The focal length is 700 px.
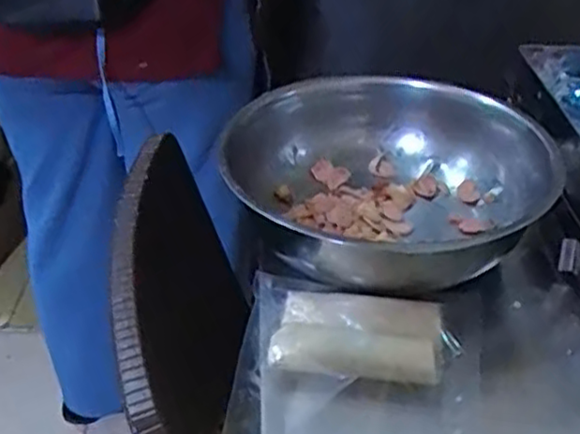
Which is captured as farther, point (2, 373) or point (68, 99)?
point (2, 373)

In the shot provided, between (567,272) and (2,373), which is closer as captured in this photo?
(567,272)

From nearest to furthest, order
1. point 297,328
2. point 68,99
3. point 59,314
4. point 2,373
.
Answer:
point 297,328 → point 68,99 → point 59,314 → point 2,373

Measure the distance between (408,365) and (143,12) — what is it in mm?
558

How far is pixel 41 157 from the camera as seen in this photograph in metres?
0.967

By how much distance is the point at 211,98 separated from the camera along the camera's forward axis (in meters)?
0.895

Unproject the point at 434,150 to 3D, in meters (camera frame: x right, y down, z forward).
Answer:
(0.129, -0.060, 0.624)

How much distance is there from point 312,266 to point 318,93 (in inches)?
7.28

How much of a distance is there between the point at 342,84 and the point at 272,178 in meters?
0.109

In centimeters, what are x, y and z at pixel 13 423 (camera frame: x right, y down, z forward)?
(-51.3, 38.4, 130.7)

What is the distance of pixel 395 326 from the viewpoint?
17.74 inches

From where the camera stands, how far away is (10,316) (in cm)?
153.8

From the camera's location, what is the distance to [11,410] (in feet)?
4.351

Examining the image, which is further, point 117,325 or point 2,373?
point 2,373

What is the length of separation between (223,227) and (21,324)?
74.0cm

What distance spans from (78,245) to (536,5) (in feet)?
2.654

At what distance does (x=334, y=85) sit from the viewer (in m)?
0.625

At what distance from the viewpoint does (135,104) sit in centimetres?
86.7

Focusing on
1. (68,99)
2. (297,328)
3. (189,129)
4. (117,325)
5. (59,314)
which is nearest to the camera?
(117,325)

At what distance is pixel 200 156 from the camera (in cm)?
91.9

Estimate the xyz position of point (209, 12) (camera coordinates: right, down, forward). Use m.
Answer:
(-0.110, -0.279, 0.955)

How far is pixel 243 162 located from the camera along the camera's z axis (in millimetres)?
575

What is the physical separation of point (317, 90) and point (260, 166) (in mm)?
94
